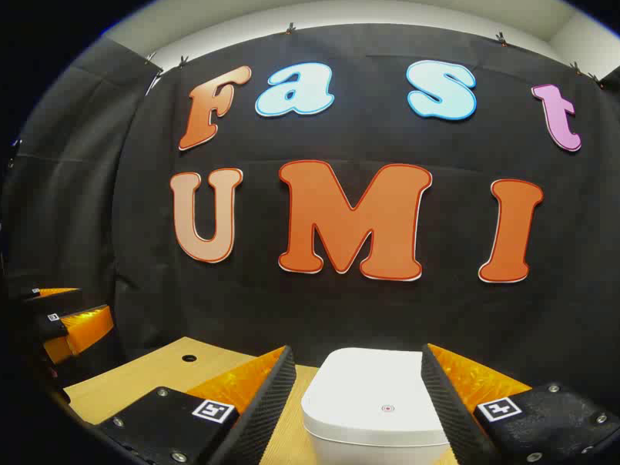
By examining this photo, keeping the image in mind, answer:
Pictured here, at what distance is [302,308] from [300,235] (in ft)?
0.723

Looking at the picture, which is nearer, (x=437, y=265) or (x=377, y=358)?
(x=377, y=358)

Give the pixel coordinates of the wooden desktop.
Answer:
(153, 380)

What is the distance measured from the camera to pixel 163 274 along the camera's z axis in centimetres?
79.7

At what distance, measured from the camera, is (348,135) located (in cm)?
54.0

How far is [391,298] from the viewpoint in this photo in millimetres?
544

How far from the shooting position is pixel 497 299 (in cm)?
45.1

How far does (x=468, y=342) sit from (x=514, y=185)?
1.549 ft

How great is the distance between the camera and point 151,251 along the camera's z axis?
0.779 metres

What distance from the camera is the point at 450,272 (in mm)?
490

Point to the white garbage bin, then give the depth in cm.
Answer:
[377, 423], 17.4 cm

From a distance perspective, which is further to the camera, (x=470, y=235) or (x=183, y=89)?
(x=183, y=89)

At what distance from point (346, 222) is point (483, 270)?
1.149 ft

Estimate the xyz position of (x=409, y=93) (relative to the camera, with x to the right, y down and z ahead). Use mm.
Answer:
(221, -394, 478)

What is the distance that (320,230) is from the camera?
58.2cm

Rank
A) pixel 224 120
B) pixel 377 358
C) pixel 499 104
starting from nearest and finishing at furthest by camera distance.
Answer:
pixel 377 358
pixel 499 104
pixel 224 120

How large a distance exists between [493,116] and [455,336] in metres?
0.650

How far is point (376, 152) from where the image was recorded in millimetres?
522

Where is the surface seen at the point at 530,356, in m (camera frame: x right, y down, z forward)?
(0.630, 0.421, 0.410)
